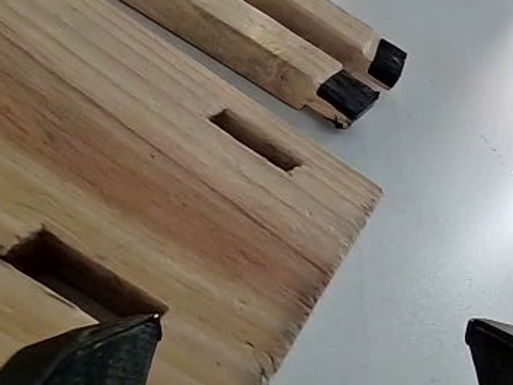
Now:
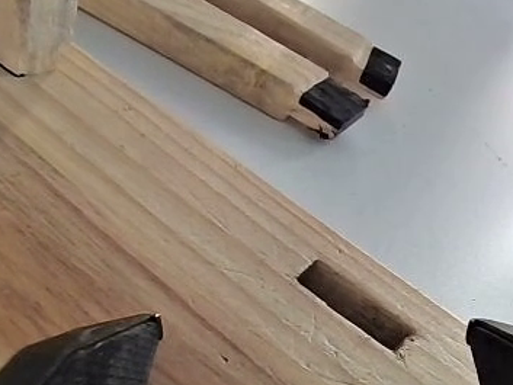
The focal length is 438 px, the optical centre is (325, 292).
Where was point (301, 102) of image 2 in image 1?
[319, 93]
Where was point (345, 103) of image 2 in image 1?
[357, 95]
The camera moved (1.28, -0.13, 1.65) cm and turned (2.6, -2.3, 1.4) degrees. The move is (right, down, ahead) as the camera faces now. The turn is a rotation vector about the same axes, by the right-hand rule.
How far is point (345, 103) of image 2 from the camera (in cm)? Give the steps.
Same point in image 1: (357, 95)
Lens distortion: small
Without the rotation = (357, 95) rotated by (-2.6, 2.3, -1.4) degrees = (369, 117)
Shift in x = 369 - 345 = 24 px
Pixels from centre = 369 - 325 = 44 px
Depth = (focal length * move right - pixels from centre * move ahead) / shift = (438 * 1.28 - 44 * 1.65) / 24 = (560.64 - 72.6) / 24 = 488.04 / 24 = 20.3 cm
